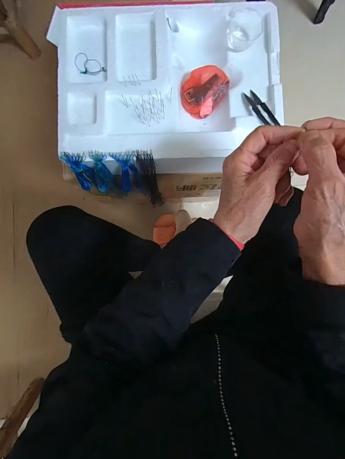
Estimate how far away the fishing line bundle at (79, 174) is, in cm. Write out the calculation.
Endpoints: (64, 152), (91, 189)
Actual size ≈ 8.9 cm
Apparent size = sqrt((91 - 64)^2 + (189 - 152)^2) = 46 px
Focal length ≈ 220 px
Distance = focal length * actual size / apparent size = 220 * 8.9 / 46 = 42.6 cm
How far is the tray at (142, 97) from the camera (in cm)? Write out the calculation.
Endpoints: (57, 88), (282, 88)
Actual size ≈ 41.5 cm
Apparent size = 282 - 57 = 225 px
Distance = focal length * actual size / apparent size = 220 * 41.5 / 225 = 40.6 cm
